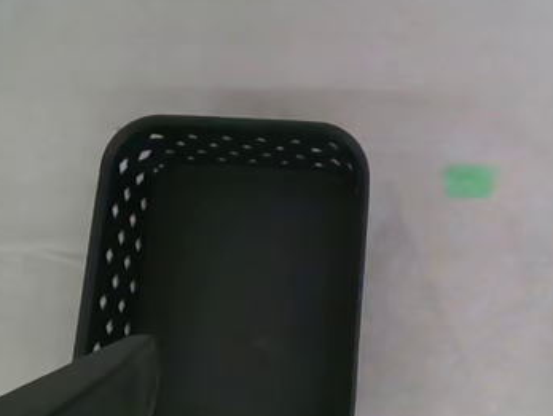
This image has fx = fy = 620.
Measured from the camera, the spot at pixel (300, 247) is fourteen inches away.
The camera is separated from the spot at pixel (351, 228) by fourteen inches.
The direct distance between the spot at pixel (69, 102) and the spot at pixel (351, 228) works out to eight inches.
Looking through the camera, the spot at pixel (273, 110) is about fifteen inches away.
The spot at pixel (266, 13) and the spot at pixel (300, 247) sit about six inches from each other.
